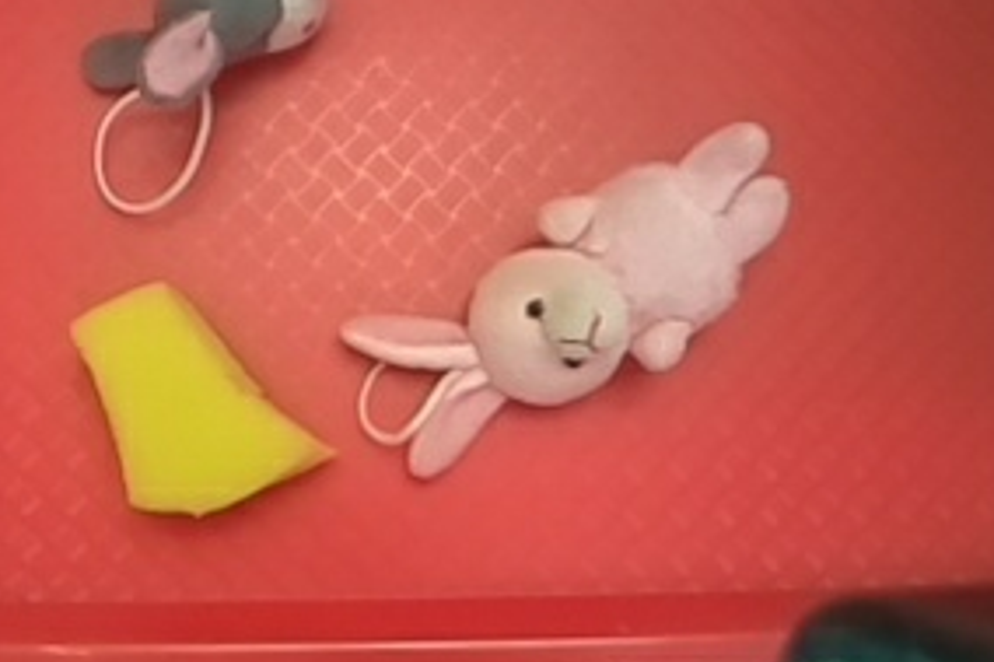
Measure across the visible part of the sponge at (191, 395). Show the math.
Actual span ≈ 5.3 cm
Opposite edges: (141, 288), (241, 500)
Span in the image = √((241 − 141)² + (500 − 288)²) = 234 px
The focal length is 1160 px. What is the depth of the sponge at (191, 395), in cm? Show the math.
Distance from the camera = focal length × actual span / span in the image = 1160 × 5.3 / 234 = 26.3 cm
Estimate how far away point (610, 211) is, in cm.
26.2
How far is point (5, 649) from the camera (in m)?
0.270
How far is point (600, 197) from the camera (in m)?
0.265
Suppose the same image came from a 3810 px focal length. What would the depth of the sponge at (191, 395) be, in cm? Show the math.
Distance from the camera = focal length × actual span / span in the image = 3810 × 5.3 / 234 = 86.3 cm
